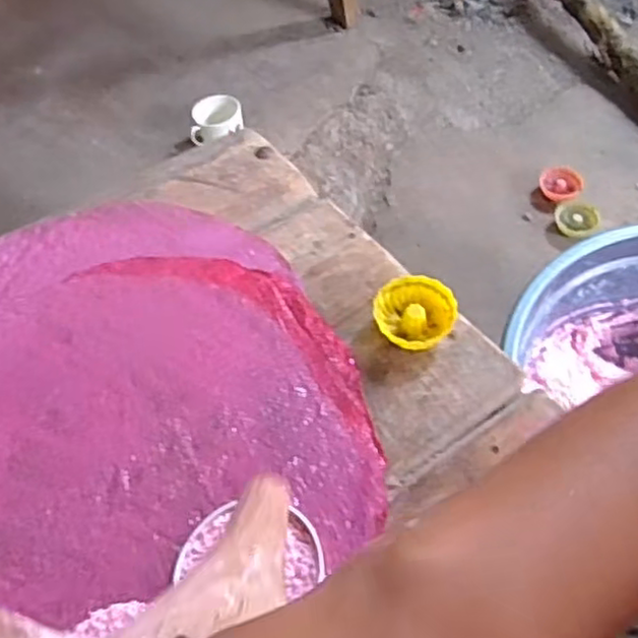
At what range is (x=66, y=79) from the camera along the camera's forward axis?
1.28 meters

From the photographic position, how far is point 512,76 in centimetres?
120.5

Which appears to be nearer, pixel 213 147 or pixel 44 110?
pixel 213 147

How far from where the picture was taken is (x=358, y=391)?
517 millimetres

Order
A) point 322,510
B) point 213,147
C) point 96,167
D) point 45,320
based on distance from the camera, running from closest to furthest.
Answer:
point 322,510 < point 45,320 < point 213,147 < point 96,167

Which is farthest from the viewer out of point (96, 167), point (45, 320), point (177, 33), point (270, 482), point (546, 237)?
point (177, 33)

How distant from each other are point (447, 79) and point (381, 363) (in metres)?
0.86

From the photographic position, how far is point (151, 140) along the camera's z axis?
1170mm

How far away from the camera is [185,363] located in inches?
21.04

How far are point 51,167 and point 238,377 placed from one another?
0.79 m

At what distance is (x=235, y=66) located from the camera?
49.94 inches

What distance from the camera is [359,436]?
497 millimetres

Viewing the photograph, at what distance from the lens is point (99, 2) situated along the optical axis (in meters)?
1.42

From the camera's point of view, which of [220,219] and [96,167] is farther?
[96,167]

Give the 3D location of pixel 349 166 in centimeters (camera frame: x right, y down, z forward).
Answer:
(5.2, -25.3, 111.3)

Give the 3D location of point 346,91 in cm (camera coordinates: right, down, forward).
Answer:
(5.0, -41.0, 120.1)

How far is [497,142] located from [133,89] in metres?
0.66

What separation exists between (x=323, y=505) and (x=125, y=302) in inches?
9.10

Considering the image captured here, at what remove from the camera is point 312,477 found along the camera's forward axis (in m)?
0.48

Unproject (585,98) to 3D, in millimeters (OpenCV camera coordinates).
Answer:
(469, -387, 1134)

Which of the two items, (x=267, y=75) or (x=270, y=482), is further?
(x=267, y=75)

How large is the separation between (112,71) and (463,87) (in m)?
0.66

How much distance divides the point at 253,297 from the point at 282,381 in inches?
3.17
